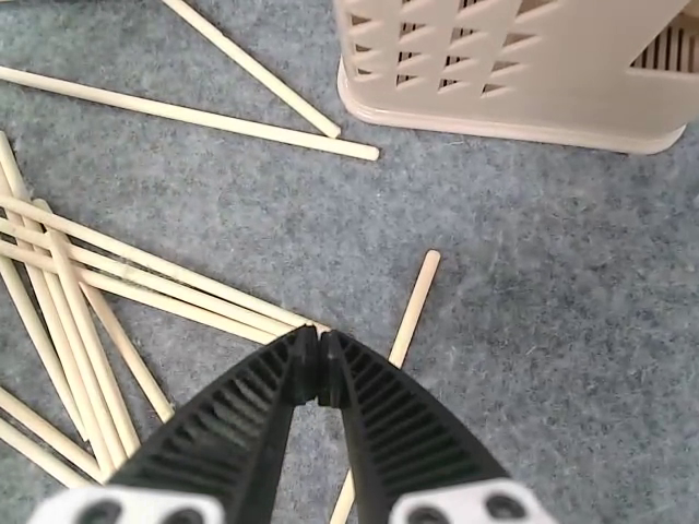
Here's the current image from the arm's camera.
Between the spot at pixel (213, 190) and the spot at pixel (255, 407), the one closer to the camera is the spot at pixel (255, 407).
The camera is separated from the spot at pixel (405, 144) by 21cm.
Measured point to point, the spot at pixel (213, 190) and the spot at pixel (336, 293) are 7cm apart.
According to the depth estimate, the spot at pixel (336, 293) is 20cm from the camera.
